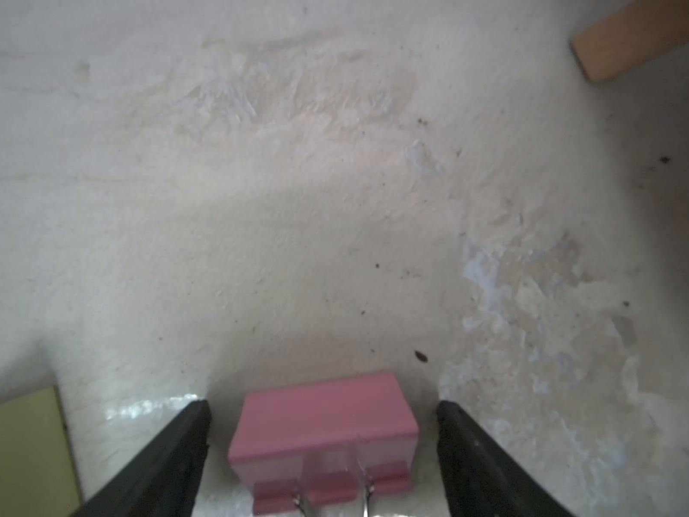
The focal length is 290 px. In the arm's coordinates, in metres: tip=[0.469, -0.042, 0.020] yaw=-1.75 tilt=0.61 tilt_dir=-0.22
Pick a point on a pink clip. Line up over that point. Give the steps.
Pink clip: pixel (324, 425)
Spot straight below the gripper: (325, 422)
Gap right in the picture ≈ -0.001 m
Gap up in the picture ≈ 0.004 m
Picture right, in the arm's axes = (cos(yaw), sin(yaw)) = (cos(-1.75), sin(-1.75)) = (-0.178, -0.984)
Picture up, in the arm's axes = (-sin(yaw), cos(yaw)) = (0.984, -0.178)
Move = gap right * picture right + gap up * picture up = -0.001 * (-0.178, -0.984) + 0.004 * (0.984, -0.178) = (0.004, 0.000) m
Target = tip + move = (0.469, -0.042) + (0.004, 0.000) = (0.473, -0.042) m
Length of the move = sqrt(0.004^2 + 0.000^2) = 0.004 m
Lined up to begin with (within 0.02 m)? 0.004 < 0.02, so yes
